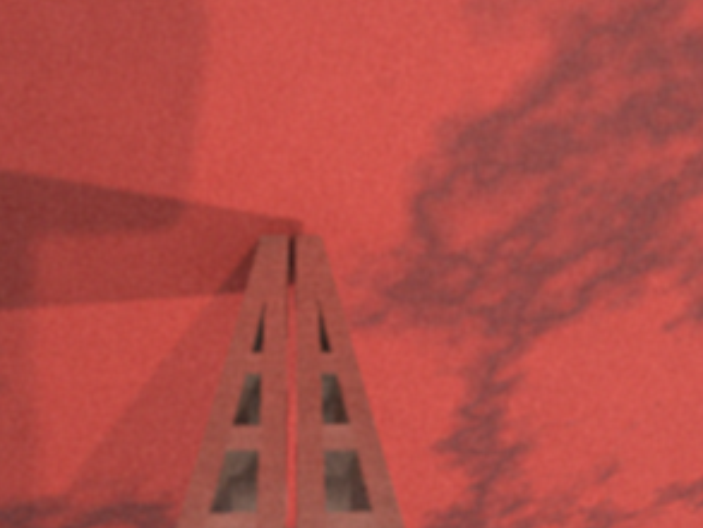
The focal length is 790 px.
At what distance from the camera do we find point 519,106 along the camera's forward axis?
12.3 centimetres

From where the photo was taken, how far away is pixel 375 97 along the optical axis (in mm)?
114

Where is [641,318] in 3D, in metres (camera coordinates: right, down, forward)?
(0.063, 0.011, 0.180)

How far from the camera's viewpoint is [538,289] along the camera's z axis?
0.528 ft

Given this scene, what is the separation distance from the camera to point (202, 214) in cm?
12.1

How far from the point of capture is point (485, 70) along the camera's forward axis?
0.12 meters

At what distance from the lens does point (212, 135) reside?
110 millimetres

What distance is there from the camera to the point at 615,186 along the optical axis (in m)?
0.14

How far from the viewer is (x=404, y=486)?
0.21m

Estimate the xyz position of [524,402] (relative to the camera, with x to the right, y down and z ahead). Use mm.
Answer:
(40, 31, 192)

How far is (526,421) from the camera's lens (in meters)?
0.20
